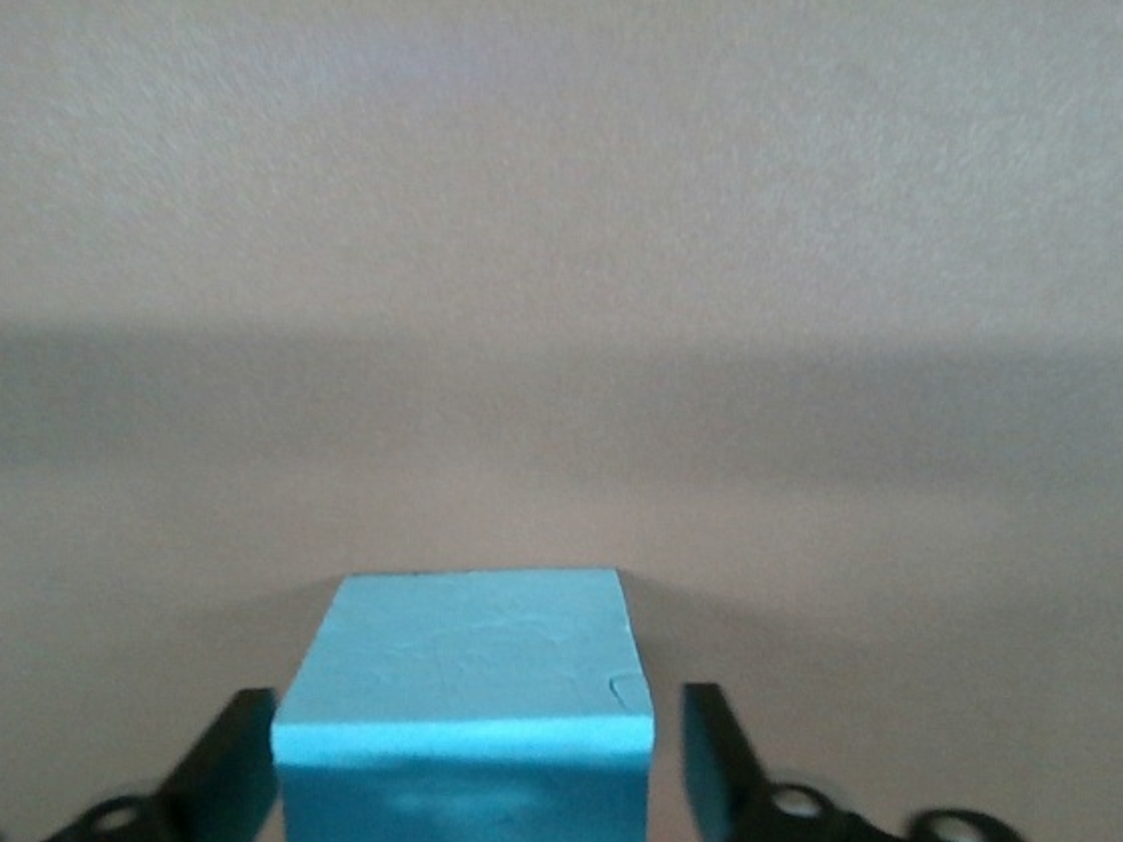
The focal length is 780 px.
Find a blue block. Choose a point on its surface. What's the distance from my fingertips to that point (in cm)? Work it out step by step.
Where the fingertips would meet: pixel (482, 702), depth ≈ 16.4 cm
Blue block: pixel (464, 738), depth ≈ 12.2 cm
Ahead = object depth - fingertip depth = 12.2 - 16.4 = -4.2 cm
Right of the fingertips ≈ 0.0 cm
Down from the fingertips ≈ -1.0 cm
Total distance = sqrt(ahead^2 + right^2 + down^2) = sqrt((-4.2)^2 + 0.0^2 + (-1.0)^2) = 4.3 cm
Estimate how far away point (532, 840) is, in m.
0.126
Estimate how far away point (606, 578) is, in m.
0.174
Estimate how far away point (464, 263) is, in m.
0.166
